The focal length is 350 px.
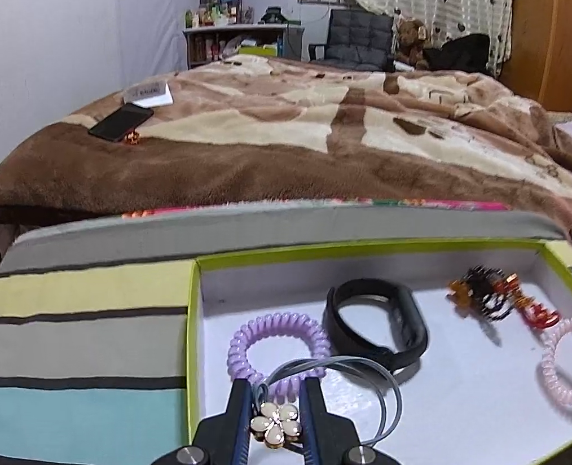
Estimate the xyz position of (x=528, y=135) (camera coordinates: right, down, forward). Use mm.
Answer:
(792, -363, 918)

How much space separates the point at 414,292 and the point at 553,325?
4.48 inches

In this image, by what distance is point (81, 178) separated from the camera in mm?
498

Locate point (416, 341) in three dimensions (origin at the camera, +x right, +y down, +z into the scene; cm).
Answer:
(6.9, 5.4, 16.6)

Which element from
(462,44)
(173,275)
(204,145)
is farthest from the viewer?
(462,44)

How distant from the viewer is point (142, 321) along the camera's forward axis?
0.628ft

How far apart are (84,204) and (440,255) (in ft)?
1.64

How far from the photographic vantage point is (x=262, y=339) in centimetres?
18.5

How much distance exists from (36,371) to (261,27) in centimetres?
242.4

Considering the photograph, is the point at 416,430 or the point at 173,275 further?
the point at 173,275

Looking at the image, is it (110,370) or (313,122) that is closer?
(110,370)

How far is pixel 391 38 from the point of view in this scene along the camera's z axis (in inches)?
80.20

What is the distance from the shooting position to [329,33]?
7.160ft

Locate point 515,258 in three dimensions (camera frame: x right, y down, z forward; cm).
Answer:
(18.7, 1.2, 23.8)

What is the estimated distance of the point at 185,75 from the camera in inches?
38.72

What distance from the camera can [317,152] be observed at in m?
0.59

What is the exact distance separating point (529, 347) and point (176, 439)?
8.85 inches

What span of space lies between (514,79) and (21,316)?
8.233 feet

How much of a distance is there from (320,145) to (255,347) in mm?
496

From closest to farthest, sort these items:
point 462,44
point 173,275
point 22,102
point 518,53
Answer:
1. point 173,275
2. point 22,102
3. point 518,53
4. point 462,44

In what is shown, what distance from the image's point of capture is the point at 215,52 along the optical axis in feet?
7.36

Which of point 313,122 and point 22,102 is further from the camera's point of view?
point 22,102

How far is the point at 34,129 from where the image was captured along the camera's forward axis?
3.845 ft
